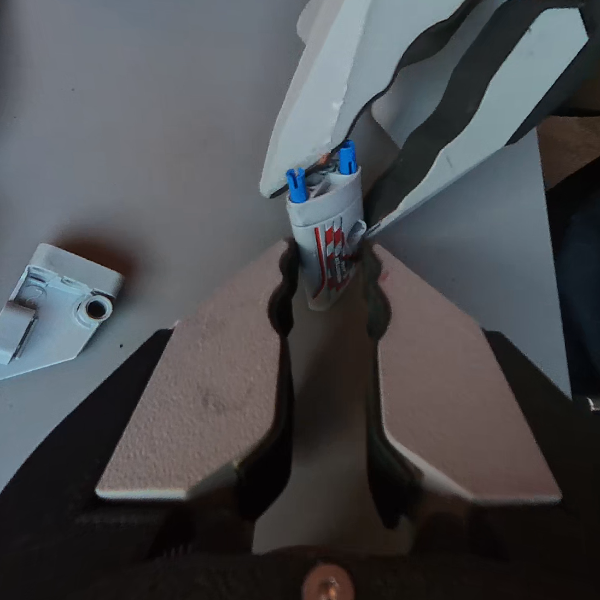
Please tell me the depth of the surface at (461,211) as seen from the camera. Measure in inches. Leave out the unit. 7.3
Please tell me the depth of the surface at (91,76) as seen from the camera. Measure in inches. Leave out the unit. 6.2
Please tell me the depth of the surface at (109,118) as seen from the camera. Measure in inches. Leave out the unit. 6.1
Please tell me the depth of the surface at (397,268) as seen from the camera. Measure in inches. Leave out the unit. 4.5
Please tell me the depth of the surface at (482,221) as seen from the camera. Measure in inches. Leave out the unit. 7.4
